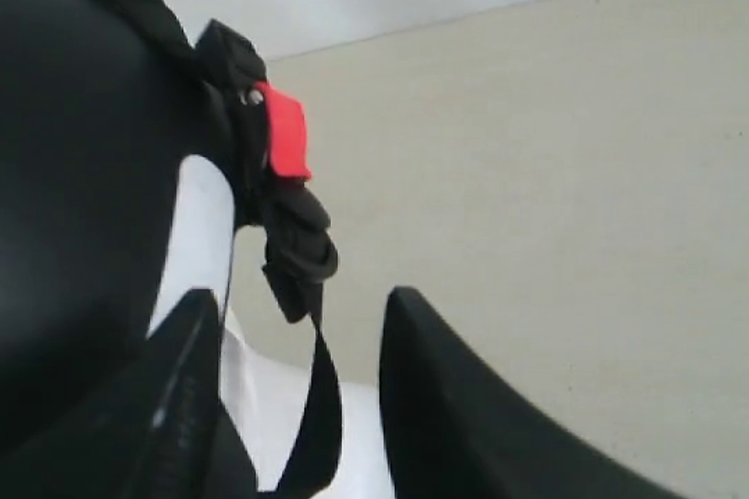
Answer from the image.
[request] How distant is the helmet located at (3, 196) from the gripper fingertips?
[reply] Roughly 0.057 m
